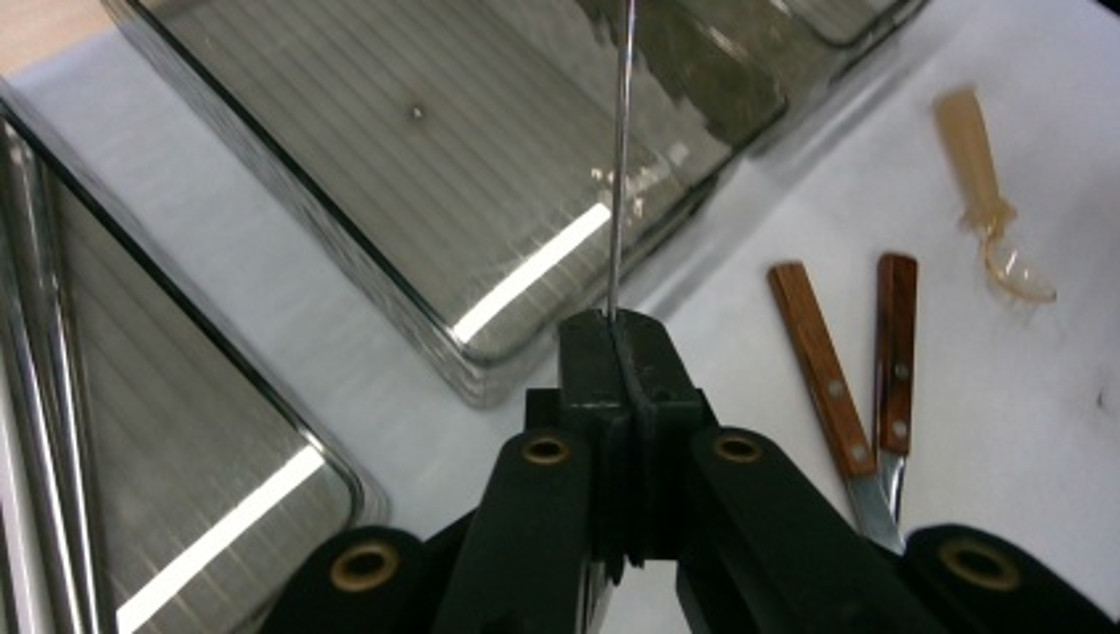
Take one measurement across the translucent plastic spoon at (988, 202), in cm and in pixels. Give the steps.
Physical span: about 12.2 cm
Opposite edges: (945, 93), (1026, 299)
Span in pixels = sqrt((1026 - 945)^2 + (299 - 93)^2) = 221 px
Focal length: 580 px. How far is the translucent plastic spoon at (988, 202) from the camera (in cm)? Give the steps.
Depth = focal length * physical span / span in pixels = 580 * 12.2 / 221 = 32.0 cm
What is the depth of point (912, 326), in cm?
26.2
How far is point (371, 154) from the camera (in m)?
0.264
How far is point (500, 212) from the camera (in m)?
0.262
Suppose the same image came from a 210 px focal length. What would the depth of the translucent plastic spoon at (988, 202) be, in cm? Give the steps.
Depth = focal length * physical span / span in pixels = 210 * 12.2 / 221 = 11.6 cm
